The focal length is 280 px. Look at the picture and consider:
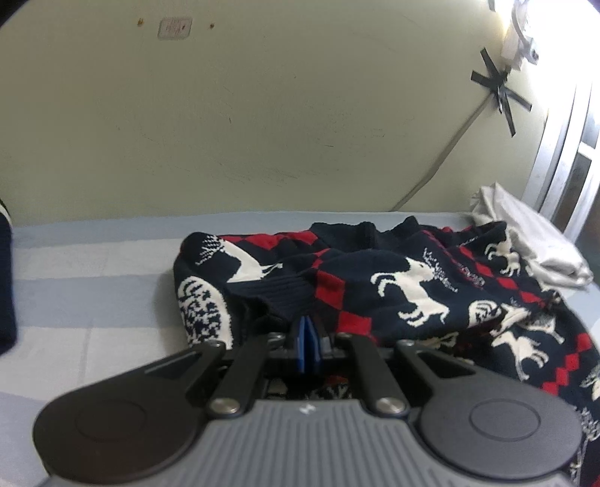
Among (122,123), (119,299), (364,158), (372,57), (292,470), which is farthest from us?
(364,158)

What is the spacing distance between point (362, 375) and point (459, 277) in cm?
16.3

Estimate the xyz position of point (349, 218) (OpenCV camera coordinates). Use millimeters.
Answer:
(53, -52, 367)

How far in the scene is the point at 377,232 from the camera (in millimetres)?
273

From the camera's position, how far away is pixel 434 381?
0.07m

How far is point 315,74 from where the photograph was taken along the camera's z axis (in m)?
0.28

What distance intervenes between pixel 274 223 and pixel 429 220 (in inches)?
9.83

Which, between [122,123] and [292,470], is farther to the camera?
[122,123]

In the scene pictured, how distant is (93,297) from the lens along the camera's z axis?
17.7cm

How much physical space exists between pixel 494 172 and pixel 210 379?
0.61 metres

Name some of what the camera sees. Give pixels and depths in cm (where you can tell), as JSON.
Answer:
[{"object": "dark garment", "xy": [5, 284]}, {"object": "navy sweater", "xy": [412, 284], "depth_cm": 18.5}]

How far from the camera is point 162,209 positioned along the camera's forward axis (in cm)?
30.7

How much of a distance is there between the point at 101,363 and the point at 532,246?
1.678 feet

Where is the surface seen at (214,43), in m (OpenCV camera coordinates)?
(-0.100, -0.227, 0.220)

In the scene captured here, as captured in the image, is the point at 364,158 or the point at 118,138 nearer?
the point at 118,138

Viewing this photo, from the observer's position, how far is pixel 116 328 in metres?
0.16

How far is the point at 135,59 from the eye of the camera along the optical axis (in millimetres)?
196

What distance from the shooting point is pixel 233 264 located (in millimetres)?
196
